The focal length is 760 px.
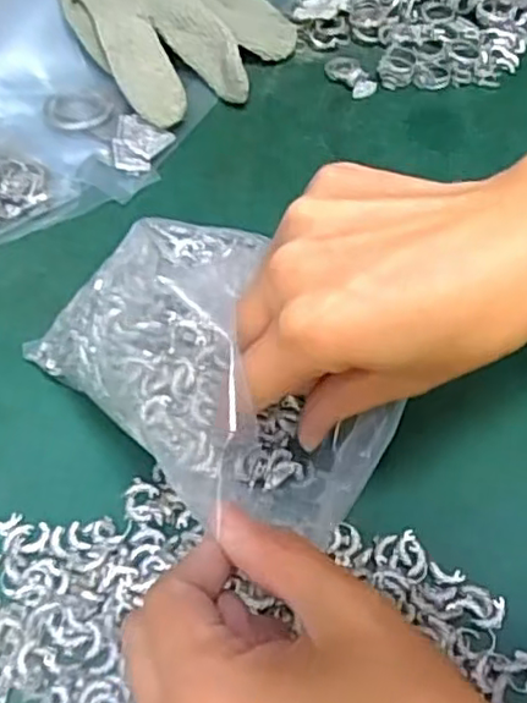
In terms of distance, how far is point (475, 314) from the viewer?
0.692ft

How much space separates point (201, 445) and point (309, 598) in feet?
0.324

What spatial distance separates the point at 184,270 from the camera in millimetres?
299

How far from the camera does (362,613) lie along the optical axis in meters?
0.192

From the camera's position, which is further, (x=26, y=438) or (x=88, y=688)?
(x=26, y=438)

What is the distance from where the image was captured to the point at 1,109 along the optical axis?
0.448m

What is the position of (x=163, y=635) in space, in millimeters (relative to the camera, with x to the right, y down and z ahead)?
(-24, 70, 192)

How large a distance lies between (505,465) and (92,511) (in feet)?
0.564

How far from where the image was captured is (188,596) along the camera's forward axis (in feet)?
0.654

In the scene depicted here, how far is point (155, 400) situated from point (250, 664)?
131 mm

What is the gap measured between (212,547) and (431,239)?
10.8 cm

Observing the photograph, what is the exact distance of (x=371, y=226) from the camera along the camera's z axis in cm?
22.3

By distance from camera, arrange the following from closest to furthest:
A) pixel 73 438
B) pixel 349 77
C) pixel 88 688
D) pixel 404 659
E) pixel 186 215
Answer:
pixel 404 659 → pixel 88 688 → pixel 73 438 → pixel 186 215 → pixel 349 77

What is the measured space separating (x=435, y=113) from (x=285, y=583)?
0.320 m

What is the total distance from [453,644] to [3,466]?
0.201 m

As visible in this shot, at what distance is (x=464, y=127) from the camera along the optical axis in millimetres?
426

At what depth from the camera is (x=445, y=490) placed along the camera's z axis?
12.11 inches

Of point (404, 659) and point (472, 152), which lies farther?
point (472, 152)

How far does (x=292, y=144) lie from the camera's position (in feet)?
1.409

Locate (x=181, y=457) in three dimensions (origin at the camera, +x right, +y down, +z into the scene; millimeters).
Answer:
(-30, 40, 290)

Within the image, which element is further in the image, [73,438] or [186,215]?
[186,215]

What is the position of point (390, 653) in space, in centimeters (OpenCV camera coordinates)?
(3.1, 7.3, 18.3)

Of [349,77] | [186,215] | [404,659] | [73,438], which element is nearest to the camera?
[404,659]
